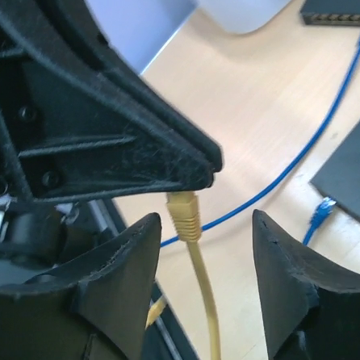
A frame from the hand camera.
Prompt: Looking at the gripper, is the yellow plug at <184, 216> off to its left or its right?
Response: Should be left.

